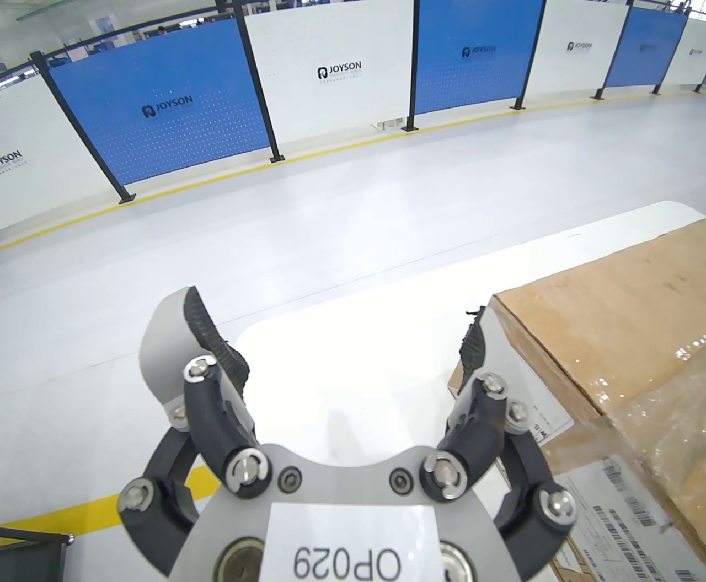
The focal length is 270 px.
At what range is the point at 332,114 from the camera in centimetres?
239.9

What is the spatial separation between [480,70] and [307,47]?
6.025 ft

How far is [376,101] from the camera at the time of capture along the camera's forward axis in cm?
243.5

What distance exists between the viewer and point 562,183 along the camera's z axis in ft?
6.046

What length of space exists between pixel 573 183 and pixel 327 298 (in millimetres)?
2041

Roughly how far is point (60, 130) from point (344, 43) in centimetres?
232.2

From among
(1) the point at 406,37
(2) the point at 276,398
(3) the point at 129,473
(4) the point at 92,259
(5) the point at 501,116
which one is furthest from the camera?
(5) the point at 501,116

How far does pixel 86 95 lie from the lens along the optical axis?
1.734 metres

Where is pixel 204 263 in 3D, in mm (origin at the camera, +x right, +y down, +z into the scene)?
(-817, -198, 1558)

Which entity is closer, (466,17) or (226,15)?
(226,15)

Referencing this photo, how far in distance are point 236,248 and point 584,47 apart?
4.590 m

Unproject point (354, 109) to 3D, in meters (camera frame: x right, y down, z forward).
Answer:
(0.125, -1.755, 2.424)

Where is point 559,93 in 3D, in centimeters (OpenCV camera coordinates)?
(276.4, -257.1, 307.7)

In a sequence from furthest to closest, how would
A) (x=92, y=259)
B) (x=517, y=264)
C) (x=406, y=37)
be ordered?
(x=406, y=37)
(x=92, y=259)
(x=517, y=264)

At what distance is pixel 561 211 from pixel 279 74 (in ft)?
7.622

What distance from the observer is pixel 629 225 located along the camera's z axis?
0.490 metres

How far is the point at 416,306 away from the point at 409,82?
293.3 cm

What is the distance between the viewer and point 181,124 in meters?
2.073

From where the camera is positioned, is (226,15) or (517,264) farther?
(226,15)

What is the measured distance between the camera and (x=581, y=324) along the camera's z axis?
169 millimetres

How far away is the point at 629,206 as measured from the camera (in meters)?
1.613

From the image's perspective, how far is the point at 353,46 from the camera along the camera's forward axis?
2.093 meters
